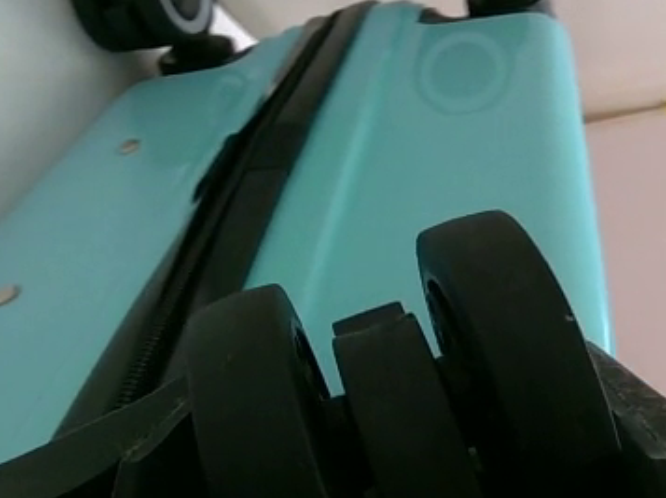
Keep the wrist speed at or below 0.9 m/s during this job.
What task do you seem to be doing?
I seem to be handling or inspecting a suitcase up close.
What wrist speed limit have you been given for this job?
The wrist speed limit is 0.9 m/s.
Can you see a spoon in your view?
No, there isn't one.
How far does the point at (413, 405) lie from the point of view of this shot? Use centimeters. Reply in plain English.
It's about 9.8 centimetres away.
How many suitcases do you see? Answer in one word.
One
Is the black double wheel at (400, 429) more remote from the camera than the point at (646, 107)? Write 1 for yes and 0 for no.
0
